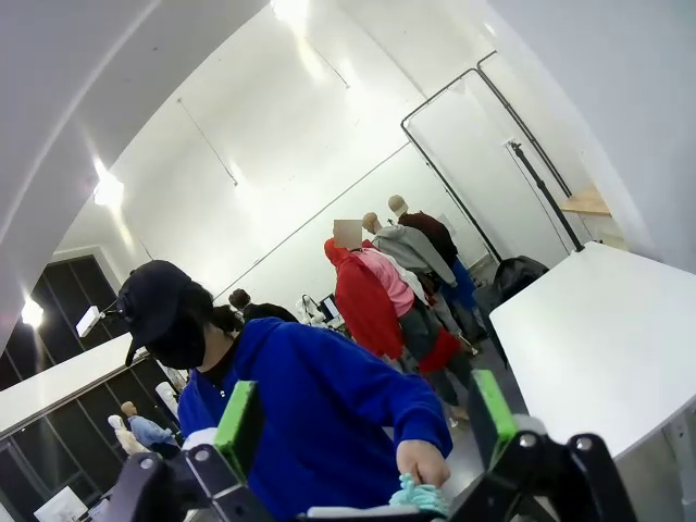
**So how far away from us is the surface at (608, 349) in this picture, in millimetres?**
819 mm

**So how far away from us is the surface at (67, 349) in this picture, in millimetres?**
5371 mm

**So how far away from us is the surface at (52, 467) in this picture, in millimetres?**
4499 mm

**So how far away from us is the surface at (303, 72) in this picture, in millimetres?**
5188 mm

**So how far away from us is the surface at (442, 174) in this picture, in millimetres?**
3279 mm

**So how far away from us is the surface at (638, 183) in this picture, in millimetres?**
1053 mm

